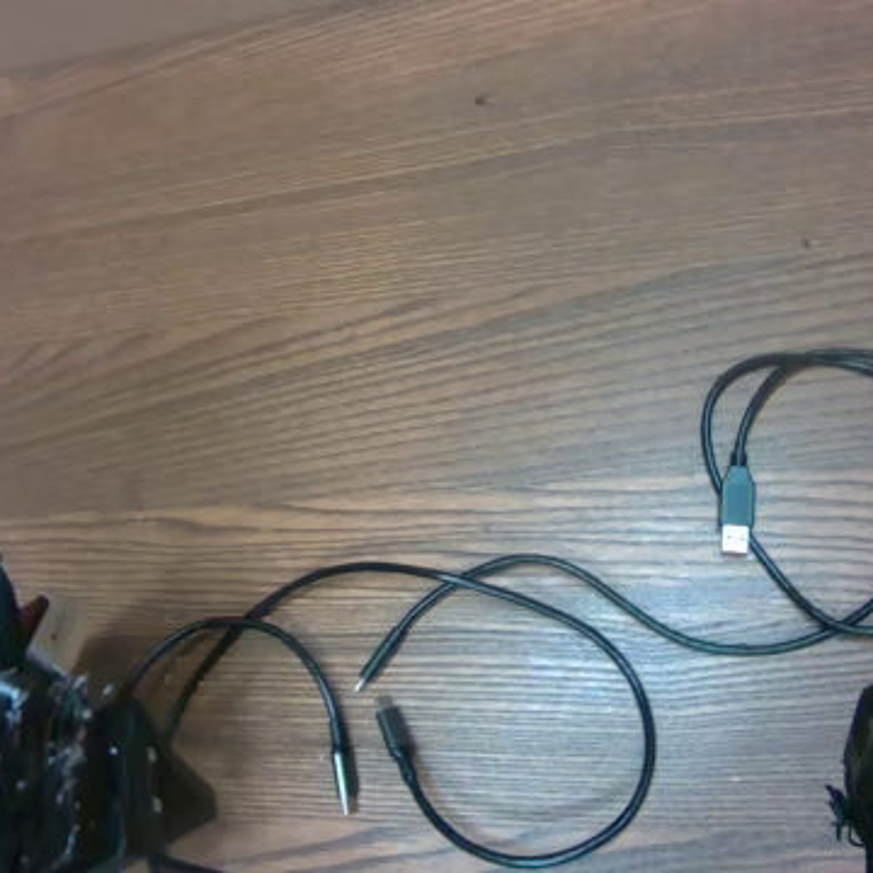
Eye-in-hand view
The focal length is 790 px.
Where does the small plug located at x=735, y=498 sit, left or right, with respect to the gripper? right
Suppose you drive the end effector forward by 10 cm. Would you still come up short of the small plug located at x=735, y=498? yes
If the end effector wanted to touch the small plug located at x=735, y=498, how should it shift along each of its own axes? 12.6 cm to the right; 11.3 cm down; 25.8 cm forward
